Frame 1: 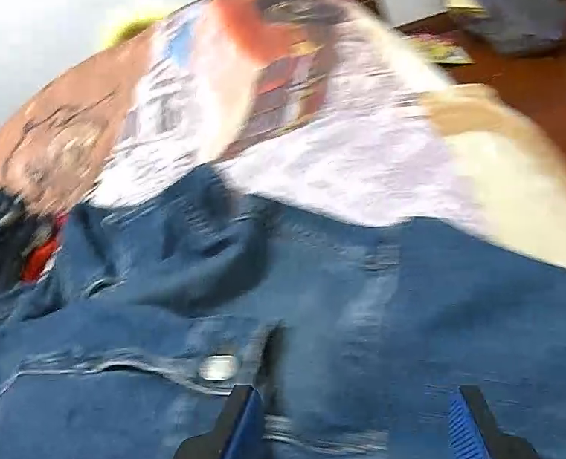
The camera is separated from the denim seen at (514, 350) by 18.7 cm.
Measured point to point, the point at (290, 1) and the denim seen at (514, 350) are 69.2 cm apart.
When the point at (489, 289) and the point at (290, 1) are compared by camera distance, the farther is the point at (290, 1).
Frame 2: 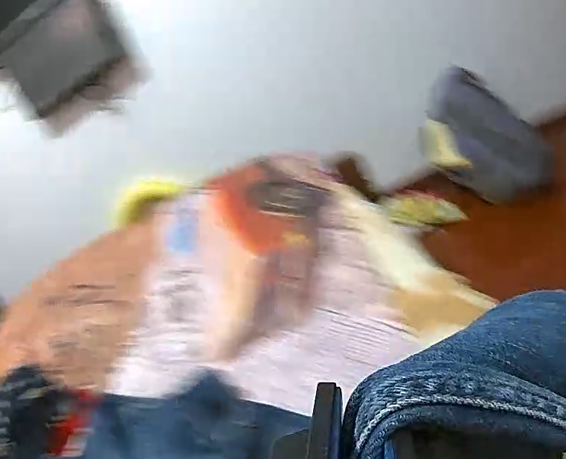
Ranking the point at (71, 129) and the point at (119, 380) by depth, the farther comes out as the point at (71, 129).
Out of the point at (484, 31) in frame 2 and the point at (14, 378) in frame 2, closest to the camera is the point at (14, 378) in frame 2.
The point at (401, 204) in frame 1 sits 29.3 cm from the camera.
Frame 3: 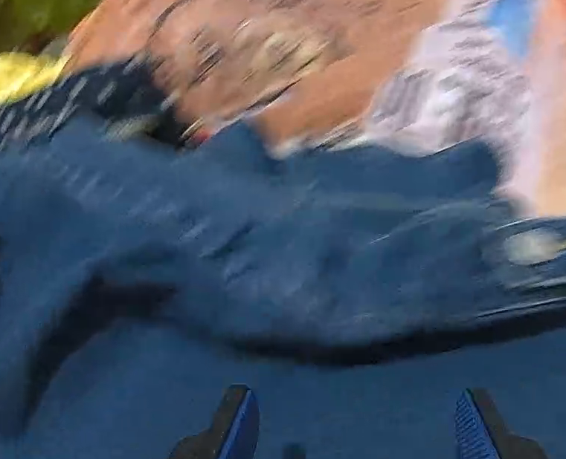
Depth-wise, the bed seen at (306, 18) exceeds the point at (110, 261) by 28.9 cm.
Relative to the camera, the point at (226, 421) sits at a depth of 9.6 cm.
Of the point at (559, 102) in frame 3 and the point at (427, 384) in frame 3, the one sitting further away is the point at (559, 102) in frame 3.
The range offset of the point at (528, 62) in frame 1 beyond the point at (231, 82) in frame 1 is 58.6 cm.
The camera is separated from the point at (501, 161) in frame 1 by 30.5 cm.
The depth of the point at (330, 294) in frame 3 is 16.9 cm.
